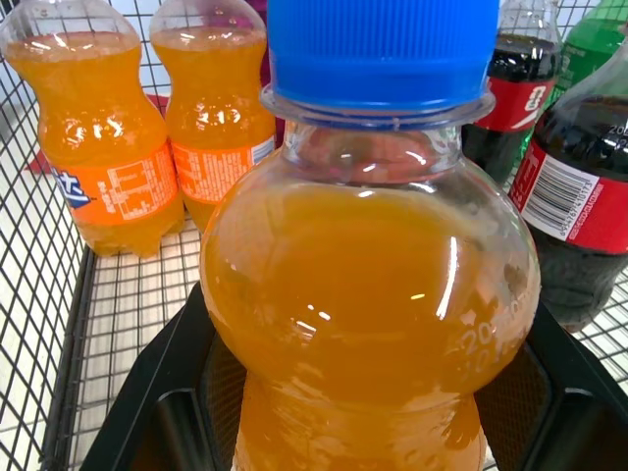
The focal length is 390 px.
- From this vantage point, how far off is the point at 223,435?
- Estimated at 6.7 cm.
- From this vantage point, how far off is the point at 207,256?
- Estimated at 6.7 cm.
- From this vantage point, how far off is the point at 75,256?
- Estimated at 25.0 cm.
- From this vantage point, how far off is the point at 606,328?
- Estimated at 21.9 cm.
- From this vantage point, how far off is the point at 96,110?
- Estimated at 20.2 cm.
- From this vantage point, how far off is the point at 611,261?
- Estimated at 16.8 cm.
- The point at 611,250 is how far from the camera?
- Somewhere near 16.3 cm.
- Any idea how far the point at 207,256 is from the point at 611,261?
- My estimate is 18.1 cm.
